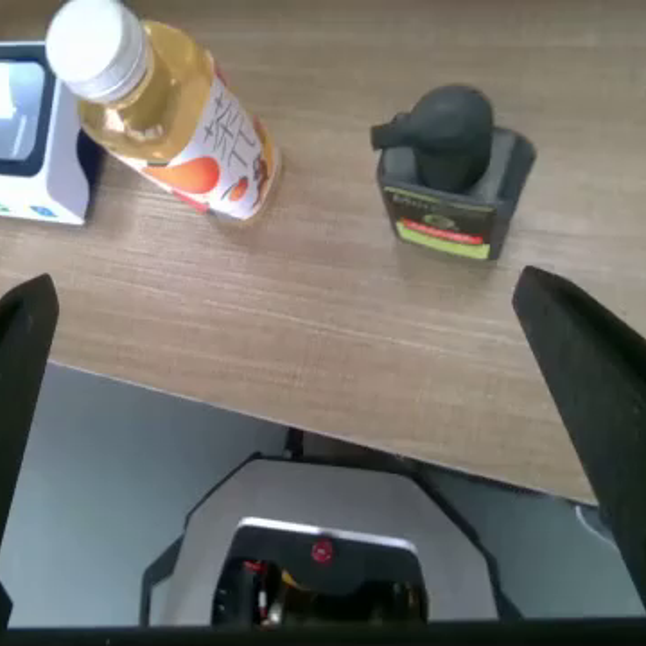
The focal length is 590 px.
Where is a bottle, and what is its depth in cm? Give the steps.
Location: (164, 115)
Endpoints: (125, 163), (202, 48)
Span in pixels = sqrt((202 - 125)^2 + (163 - 48)^2) = 138 px
Physical span ≈ 6.5 cm
Distance = focal length * physical span / span in pixels = 590 * 6.5 / 138 = 27.8 cm
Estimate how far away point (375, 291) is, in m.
0.364
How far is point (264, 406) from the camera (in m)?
0.377
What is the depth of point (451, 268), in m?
0.351
